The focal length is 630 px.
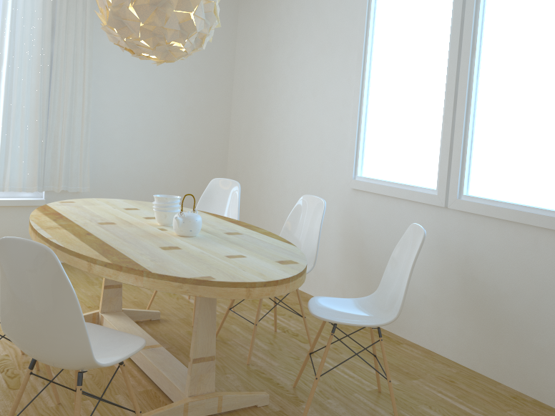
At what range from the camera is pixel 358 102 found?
4440 mm

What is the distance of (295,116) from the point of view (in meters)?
5.18

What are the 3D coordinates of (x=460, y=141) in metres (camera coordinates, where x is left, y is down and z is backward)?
(-1.07, -0.39, -3.69)

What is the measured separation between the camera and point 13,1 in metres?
4.81

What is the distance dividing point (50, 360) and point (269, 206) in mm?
3446

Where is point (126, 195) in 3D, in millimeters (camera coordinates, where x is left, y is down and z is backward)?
(1347, -114, -5650)

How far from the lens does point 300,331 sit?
4170 millimetres

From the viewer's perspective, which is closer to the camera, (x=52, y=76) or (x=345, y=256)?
(x=345, y=256)

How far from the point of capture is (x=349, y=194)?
462cm

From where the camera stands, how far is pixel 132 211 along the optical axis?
3852 mm

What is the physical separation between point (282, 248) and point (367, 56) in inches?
74.8

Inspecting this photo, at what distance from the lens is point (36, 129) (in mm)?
5023

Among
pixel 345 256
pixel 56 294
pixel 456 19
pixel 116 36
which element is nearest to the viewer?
pixel 56 294

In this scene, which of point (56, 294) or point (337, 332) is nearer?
point (56, 294)

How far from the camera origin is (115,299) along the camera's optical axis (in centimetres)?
394

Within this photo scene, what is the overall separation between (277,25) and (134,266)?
344cm

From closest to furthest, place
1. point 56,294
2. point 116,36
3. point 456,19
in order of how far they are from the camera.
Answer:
1. point 56,294
2. point 116,36
3. point 456,19

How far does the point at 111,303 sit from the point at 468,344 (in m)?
2.13

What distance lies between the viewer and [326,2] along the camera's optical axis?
4.80 m

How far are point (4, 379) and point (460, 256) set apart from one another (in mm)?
2534

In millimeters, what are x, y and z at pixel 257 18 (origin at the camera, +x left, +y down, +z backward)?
(187, -1738, -5671)

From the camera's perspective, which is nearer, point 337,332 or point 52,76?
point 337,332

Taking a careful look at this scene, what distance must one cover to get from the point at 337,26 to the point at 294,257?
2.42 metres
